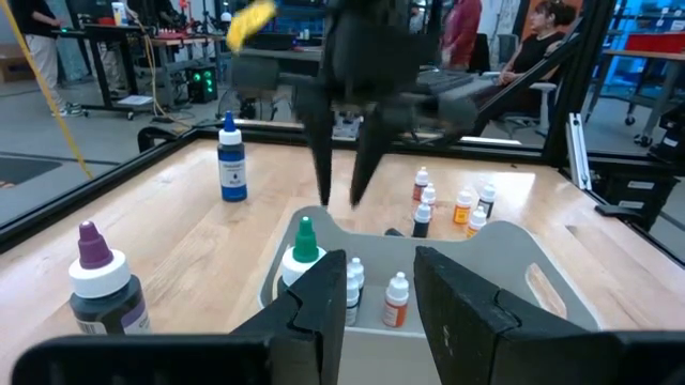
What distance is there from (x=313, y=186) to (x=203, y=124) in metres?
0.342

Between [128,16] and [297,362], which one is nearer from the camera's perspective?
[297,362]

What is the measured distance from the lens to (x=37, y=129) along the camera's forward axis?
321.6 centimetres

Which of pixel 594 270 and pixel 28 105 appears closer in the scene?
pixel 594 270

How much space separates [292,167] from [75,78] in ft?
14.547

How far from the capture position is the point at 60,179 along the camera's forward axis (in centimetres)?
231.1

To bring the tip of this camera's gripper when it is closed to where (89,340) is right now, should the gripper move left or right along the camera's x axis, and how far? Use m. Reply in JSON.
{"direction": "left", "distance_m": 0.037}

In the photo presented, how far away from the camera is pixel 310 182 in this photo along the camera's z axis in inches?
21.03

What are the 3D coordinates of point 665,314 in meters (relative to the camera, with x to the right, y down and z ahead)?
(0.288, 0.107, 0.309)

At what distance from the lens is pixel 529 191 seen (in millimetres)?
550

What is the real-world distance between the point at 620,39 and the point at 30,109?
6.404 metres

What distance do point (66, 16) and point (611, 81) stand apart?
5.658 meters

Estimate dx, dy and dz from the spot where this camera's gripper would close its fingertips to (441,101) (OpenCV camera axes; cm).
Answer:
(5.9, -8.8, 14.1)

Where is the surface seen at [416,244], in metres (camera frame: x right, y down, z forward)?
(0.061, 0.041, 0.295)

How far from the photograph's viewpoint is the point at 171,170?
21.48 inches

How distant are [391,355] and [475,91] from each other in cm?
103.7

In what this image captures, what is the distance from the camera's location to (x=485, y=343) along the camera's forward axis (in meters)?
0.062

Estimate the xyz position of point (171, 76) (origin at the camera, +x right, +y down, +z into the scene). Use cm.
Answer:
(-182.8, -125.7, 362.0)

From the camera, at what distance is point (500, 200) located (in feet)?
1.689

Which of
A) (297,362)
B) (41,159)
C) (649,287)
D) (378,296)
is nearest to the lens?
(297,362)

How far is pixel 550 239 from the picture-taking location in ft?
1.373

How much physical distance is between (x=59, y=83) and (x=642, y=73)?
6.130m

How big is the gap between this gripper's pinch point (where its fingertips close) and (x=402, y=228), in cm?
32.2

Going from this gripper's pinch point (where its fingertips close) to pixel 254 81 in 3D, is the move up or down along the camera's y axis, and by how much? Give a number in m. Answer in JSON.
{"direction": "up", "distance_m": 0.096}

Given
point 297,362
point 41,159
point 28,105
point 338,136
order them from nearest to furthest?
point 297,362
point 338,136
point 41,159
point 28,105

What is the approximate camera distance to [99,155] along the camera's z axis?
263.9 centimetres

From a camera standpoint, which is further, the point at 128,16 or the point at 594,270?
the point at 128,16
